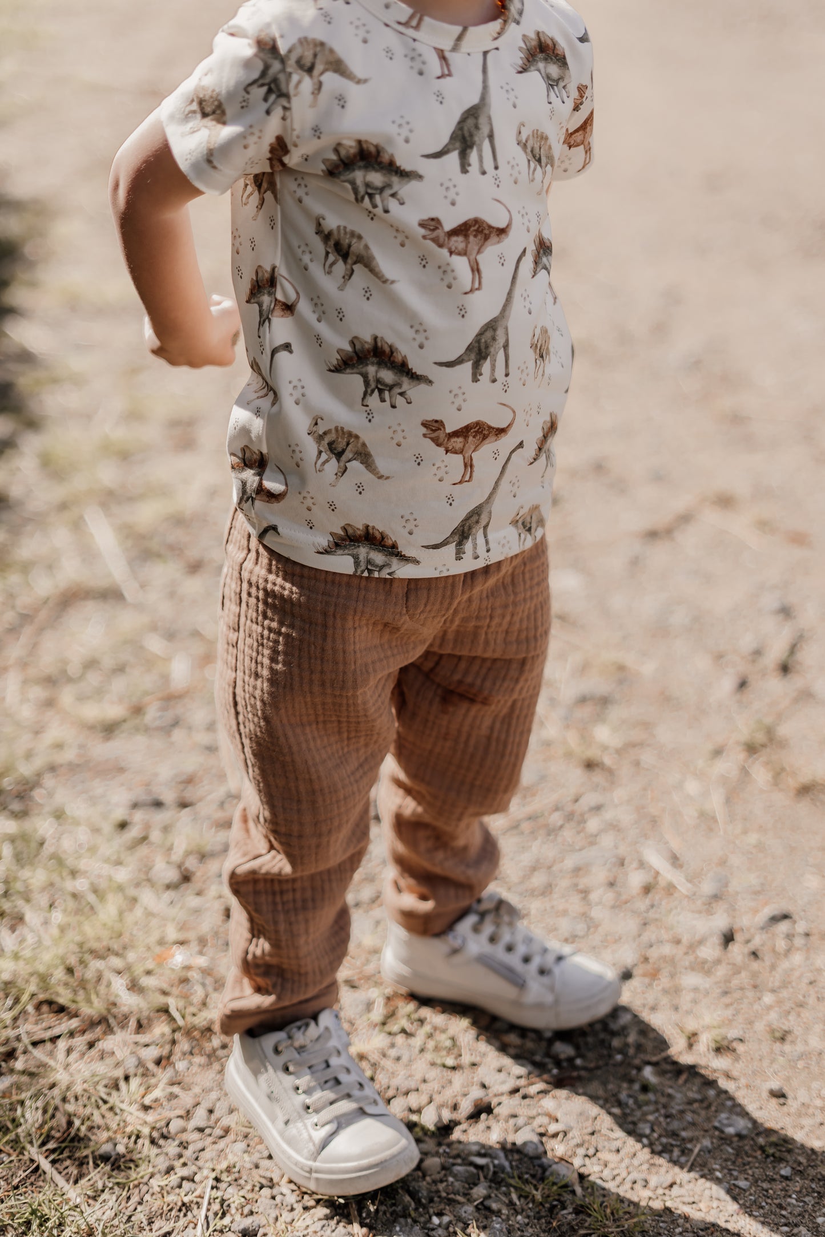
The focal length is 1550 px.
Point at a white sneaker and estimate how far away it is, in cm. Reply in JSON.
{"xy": [502, 970], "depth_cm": 111.8}
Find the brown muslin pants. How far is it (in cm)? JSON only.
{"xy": [339, 740], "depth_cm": 91.3}
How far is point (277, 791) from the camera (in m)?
0.912
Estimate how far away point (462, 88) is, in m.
0.797
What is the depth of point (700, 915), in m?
1.231
